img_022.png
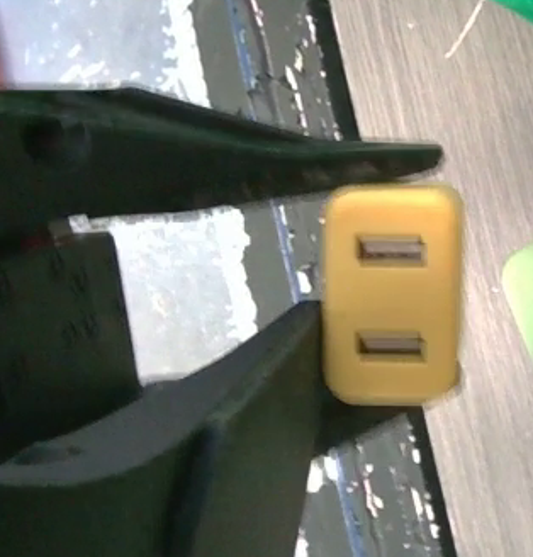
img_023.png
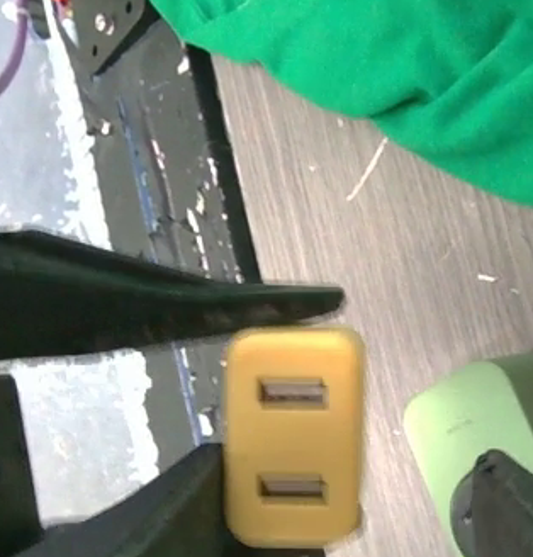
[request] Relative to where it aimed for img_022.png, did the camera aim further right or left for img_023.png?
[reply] Right.
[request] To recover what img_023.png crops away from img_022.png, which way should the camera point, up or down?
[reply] Down.
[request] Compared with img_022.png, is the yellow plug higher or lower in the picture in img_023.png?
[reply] Lower.
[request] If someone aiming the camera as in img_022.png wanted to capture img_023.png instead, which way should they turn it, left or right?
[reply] Right.
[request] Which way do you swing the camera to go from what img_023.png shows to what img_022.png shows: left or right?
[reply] Left.
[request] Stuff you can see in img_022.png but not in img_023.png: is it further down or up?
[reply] Down.
